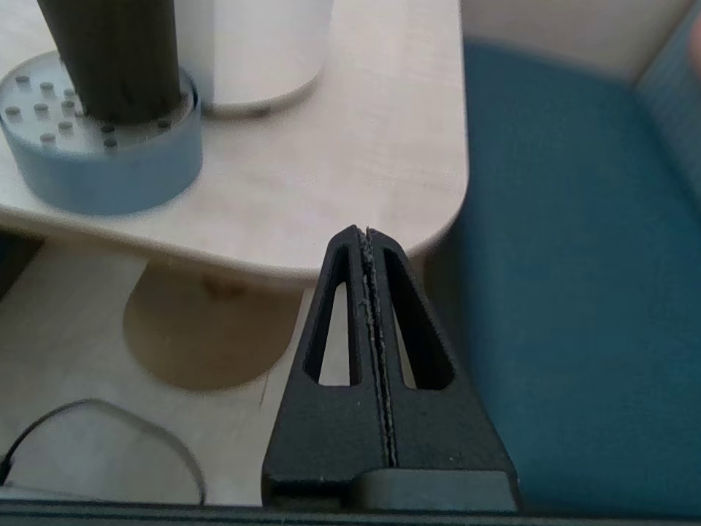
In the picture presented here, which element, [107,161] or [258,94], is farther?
[258,94]

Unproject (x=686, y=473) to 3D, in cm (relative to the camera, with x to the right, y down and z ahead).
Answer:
(40.9, 25.7, 59.5)

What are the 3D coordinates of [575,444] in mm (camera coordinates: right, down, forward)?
(272, 220, 585)

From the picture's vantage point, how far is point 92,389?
90.8 cm

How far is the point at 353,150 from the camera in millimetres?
380

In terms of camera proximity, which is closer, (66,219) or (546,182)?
(66,219)

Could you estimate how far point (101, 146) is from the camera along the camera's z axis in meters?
0.26

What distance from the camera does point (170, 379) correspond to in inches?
37.83

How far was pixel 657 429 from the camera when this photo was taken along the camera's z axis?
0.62 meters

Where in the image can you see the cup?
[109, 59]

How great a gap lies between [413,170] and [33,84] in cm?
27.1

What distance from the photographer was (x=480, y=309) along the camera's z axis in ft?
2.32

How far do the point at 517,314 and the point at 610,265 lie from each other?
0.720 ft

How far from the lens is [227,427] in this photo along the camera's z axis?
91.5cm

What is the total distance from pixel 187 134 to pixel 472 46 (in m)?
1.12

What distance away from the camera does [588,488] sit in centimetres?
56.8

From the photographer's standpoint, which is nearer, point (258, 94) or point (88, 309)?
point (258, 94)

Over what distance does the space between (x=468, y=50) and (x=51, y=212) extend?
1.16m
